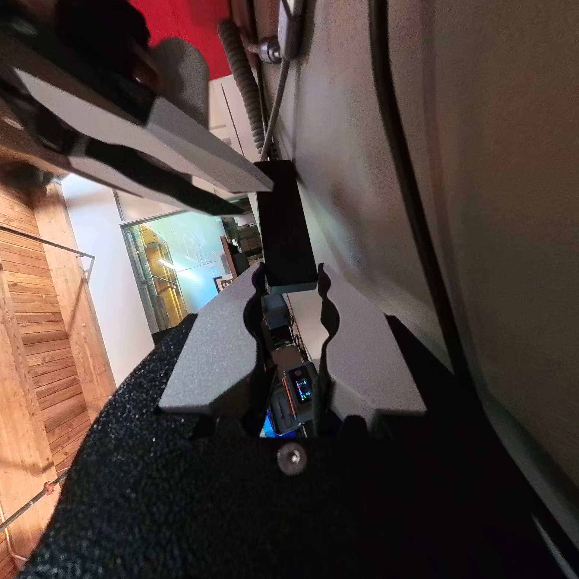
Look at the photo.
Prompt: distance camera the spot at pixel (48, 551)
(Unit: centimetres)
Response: 4.1 cm

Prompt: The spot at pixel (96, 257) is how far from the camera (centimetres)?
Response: 364.4 cm

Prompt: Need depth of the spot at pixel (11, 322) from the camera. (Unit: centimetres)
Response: 232.2 cm

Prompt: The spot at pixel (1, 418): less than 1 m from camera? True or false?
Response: false

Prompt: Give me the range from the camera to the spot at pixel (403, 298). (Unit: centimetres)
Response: 9.9 cm

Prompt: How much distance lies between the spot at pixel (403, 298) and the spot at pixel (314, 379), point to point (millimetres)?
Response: 303 mm

